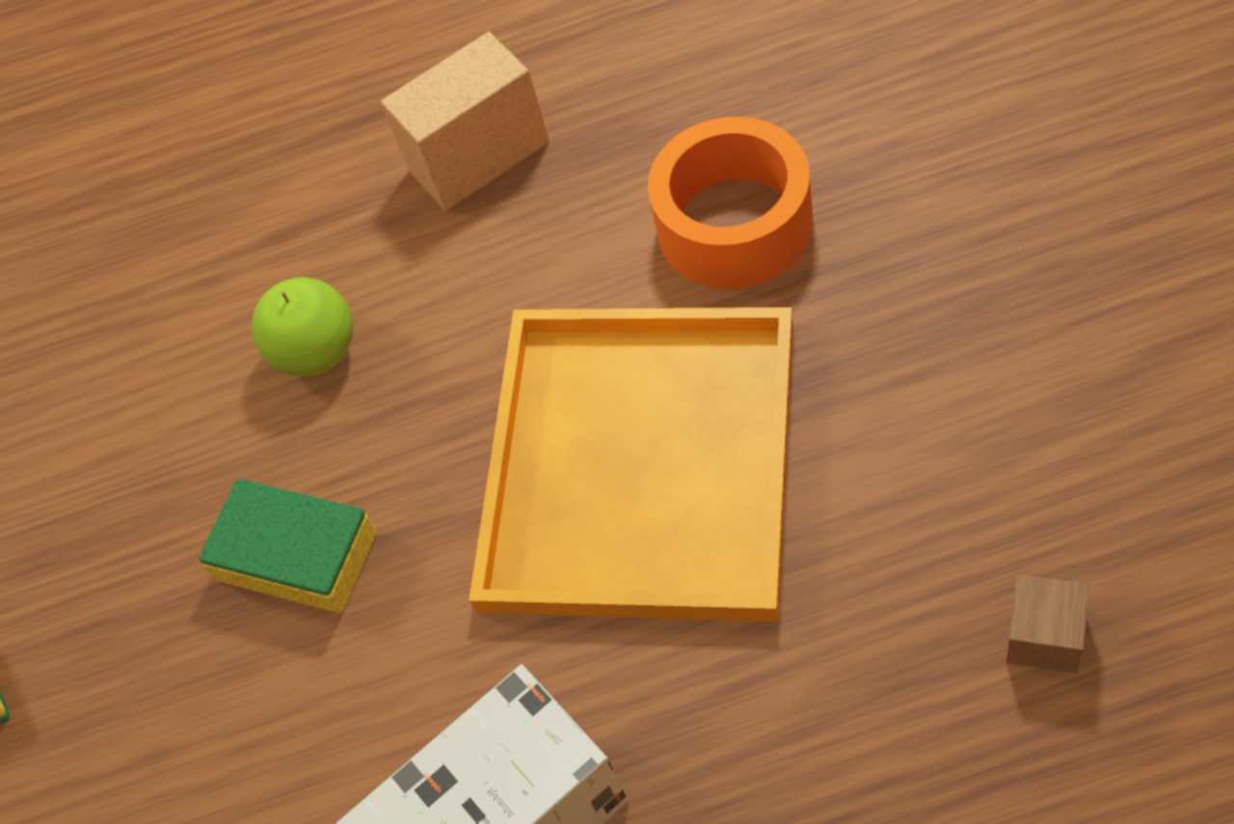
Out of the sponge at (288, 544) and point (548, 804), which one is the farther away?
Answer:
It's the sponge at (288, 544).
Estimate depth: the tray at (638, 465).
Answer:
The depth is 98.7 cm.
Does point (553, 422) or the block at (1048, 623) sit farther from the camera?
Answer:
Probably point (553, 422).
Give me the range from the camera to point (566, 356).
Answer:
Looks like 103.6 cm.
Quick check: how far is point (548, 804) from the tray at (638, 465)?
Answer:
About 24.3 cm apart.
